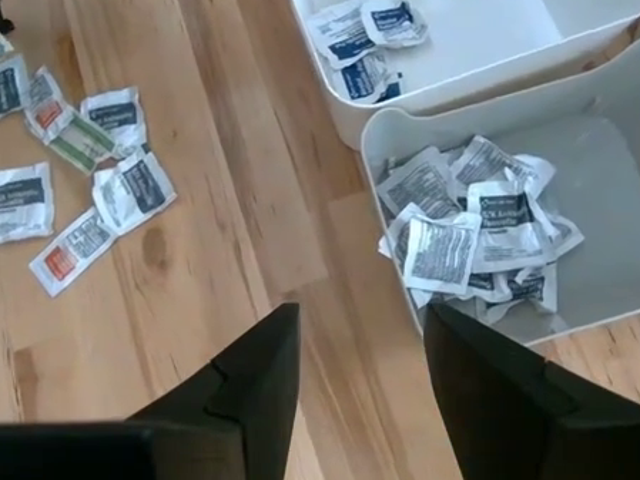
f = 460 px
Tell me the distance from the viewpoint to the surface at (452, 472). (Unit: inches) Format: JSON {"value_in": 10.9}
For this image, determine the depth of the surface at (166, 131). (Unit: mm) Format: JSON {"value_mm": 340}
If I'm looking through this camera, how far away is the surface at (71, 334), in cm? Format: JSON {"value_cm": 31.1}
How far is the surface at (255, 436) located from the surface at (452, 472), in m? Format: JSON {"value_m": 0.257}
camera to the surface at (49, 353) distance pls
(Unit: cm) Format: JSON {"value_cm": 30.9}
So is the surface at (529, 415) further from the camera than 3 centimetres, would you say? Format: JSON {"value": true}
